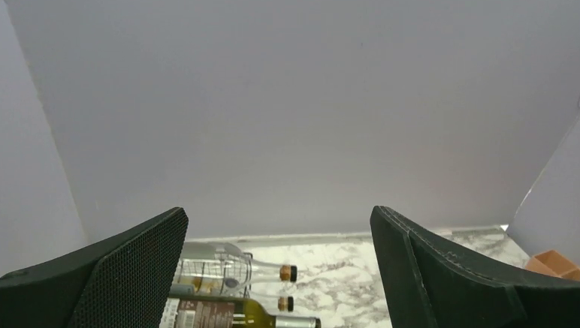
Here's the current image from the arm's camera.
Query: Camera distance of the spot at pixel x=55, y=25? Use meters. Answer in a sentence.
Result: The spot at pixel x=55, y=25 has a depth from the camera of 0.519 meters.
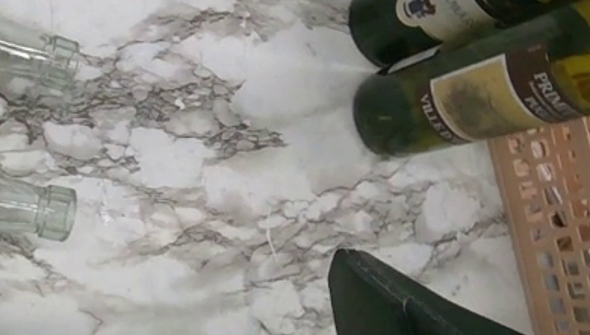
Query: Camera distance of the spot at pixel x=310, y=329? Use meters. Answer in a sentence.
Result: The spot at pixel x=310, y=329 has a depth from the camera of 0.492 meters.
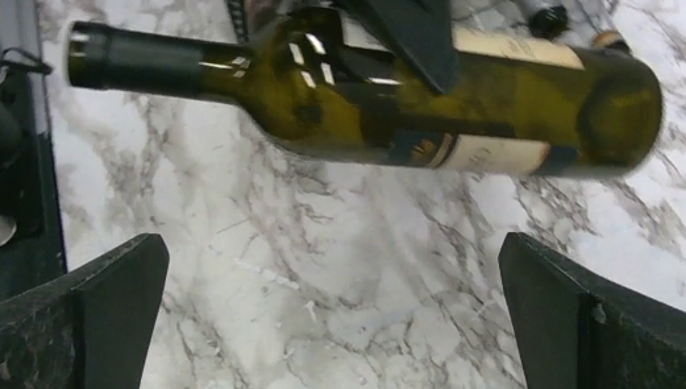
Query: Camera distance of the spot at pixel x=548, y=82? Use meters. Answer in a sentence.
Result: The spot at pixel x=548, y=82 has a depth from the camera of 0.276 meters.
